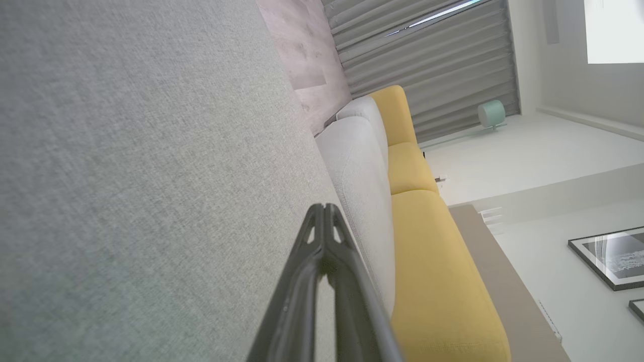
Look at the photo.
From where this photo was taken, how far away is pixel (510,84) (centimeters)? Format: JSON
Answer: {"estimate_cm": 307}
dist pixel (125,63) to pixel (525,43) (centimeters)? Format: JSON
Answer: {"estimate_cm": 404}
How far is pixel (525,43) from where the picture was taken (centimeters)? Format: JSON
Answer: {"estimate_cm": 279}
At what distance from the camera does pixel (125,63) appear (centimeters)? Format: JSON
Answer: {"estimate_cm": 13}
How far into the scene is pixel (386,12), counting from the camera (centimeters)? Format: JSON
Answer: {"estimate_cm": 303}
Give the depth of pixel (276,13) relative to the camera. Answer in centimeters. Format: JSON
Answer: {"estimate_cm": 145}
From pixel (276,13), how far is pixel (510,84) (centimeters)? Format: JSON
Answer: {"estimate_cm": 317}
